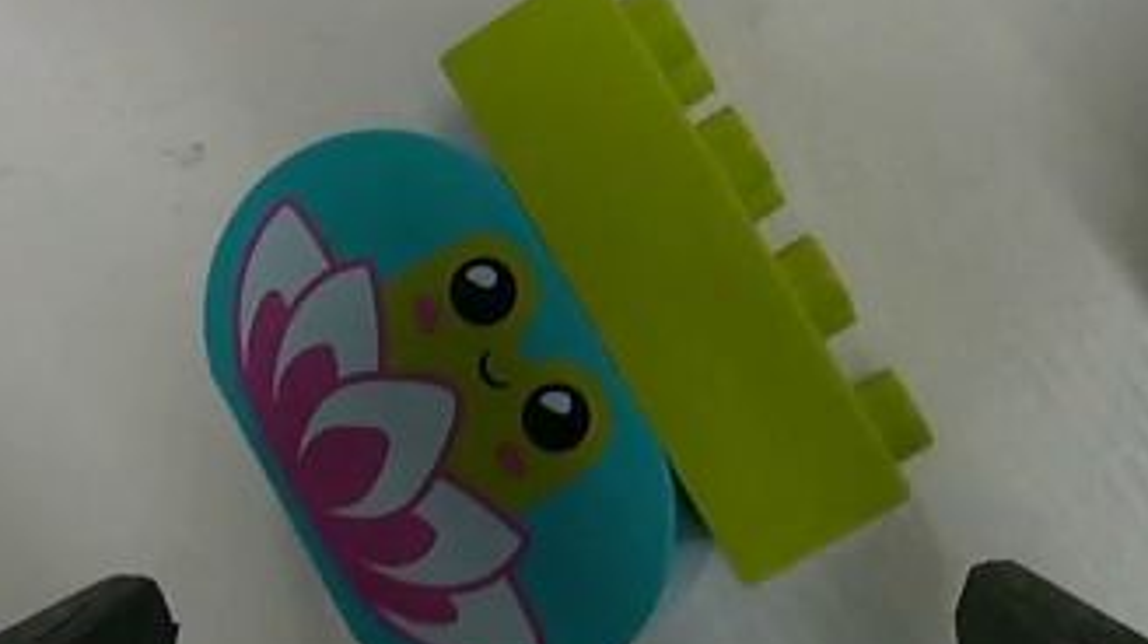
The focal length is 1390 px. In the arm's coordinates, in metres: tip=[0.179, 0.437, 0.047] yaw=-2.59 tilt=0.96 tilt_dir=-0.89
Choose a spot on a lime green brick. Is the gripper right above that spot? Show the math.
Lime green brick: pixel (645, 201)
Spot straight below the gripper: (560, 601)
Error right in the image: about 0.012 m
Error up in the image: about 0.039 m
Image right, in the arm's axes = (cos(yaw), sin(yaw)) = (cos(-2.59), sin(-2.59)) = (-0.852, -0.524)
Image up, in the arm's axes = (-sin(yaw), cos(yaw)) = (0.524, -0.852)
Move = error right * image right + error up * image up = 0.012 * (-0.852, -0.524) + 0.039 * (0.524, -0.852) = (0.010, -0.040) m
New position = tip + move = (0.179, 0.437) + (0.010, -0.040) = (0.189, 0.397) m
Distance to move = sqrt(0.010^2 + (-0.040)^2) = 0.041 m
Lined up (within 0.02 m)? 0.041 >= 0.02, so no
